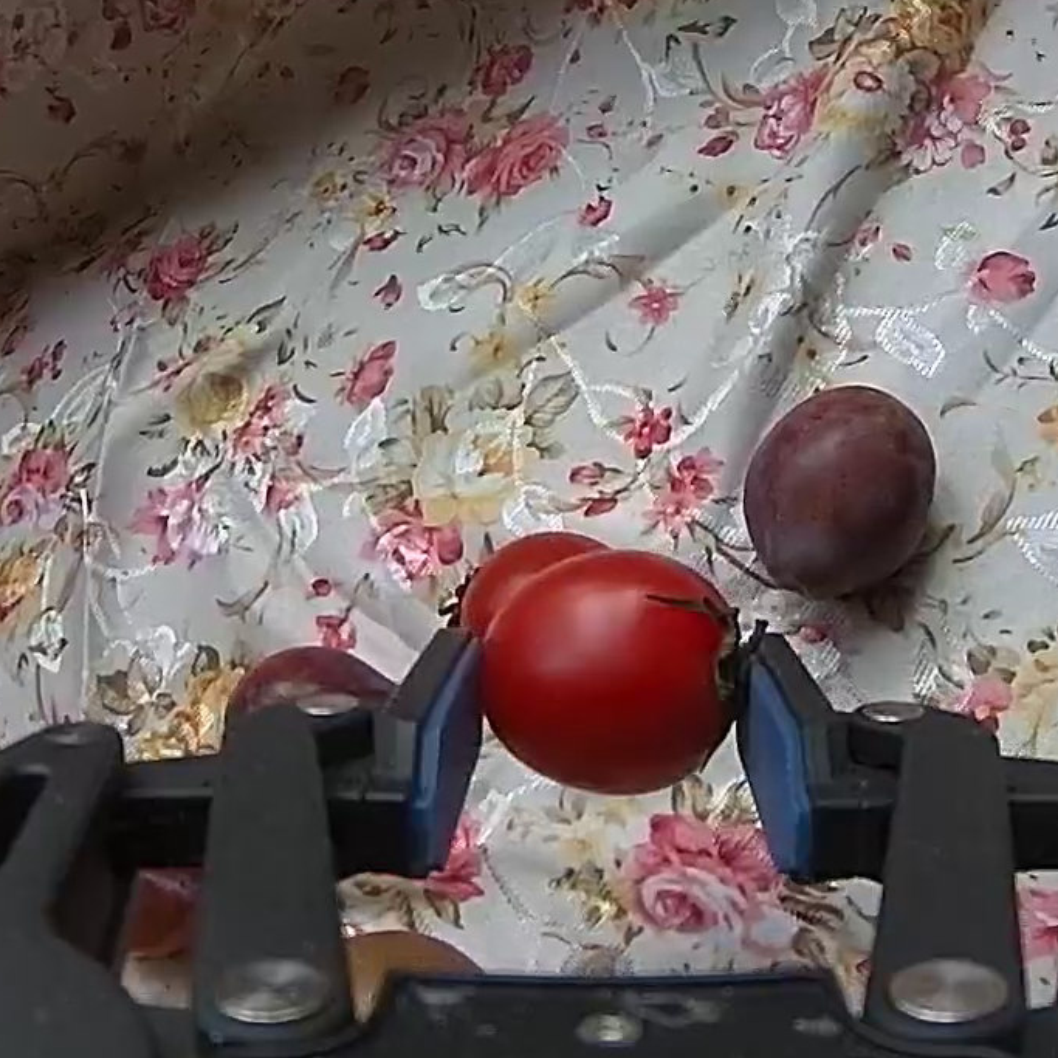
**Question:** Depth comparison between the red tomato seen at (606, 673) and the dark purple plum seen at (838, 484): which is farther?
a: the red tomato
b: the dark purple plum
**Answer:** b

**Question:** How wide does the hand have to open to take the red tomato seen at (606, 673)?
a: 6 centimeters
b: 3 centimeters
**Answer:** b

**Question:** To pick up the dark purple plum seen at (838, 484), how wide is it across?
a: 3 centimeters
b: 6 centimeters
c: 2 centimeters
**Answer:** a

